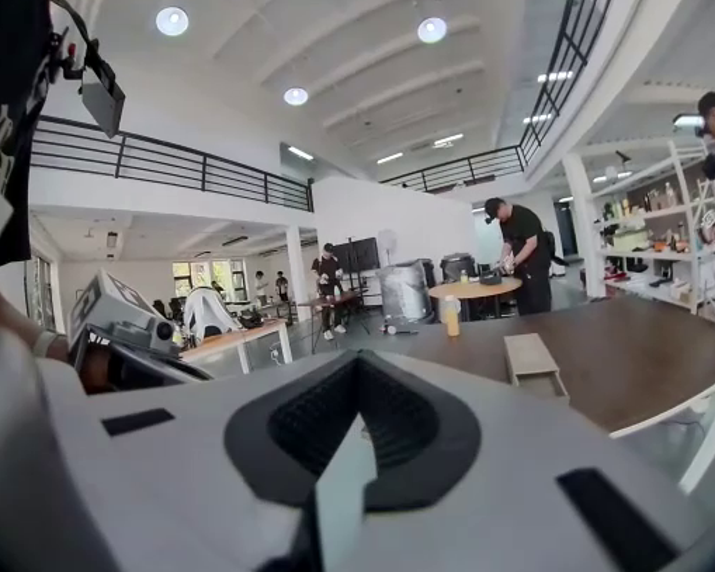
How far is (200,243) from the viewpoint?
5214 mm

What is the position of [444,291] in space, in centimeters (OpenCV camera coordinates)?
(92.4, 7.5, 217.5)

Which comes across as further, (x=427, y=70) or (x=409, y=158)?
(x=409, y=158)

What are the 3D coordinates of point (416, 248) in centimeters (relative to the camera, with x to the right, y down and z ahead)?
(123.3, -77.2, 426.1)

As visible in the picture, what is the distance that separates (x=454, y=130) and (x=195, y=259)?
1005.3cm

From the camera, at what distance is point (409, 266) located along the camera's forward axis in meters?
3.129

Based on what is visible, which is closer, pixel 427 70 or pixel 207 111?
pixel 207 111

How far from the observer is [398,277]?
10.594 ft

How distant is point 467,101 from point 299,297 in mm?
7125

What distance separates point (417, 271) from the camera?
10.285 feet

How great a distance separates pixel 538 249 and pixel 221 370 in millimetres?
4104

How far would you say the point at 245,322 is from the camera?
165.5cm

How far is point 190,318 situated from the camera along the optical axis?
1.402 metres

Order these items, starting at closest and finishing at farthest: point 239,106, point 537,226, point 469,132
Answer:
point 537,226 < point 239,106 < point 469,132

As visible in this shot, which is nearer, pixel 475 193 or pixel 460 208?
pixel 460 208

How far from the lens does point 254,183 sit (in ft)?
13.178

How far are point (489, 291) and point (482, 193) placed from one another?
13.671 ft

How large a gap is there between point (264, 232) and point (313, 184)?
1.848 metres

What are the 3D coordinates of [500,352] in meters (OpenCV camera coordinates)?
(0.523, 0.259, 0.697)

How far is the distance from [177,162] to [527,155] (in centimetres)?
761.1

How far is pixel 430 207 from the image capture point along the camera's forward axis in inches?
158.78

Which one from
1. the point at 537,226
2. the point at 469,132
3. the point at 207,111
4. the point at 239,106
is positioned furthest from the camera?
the point at 469,132

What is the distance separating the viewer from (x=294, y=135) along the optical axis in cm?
466.2
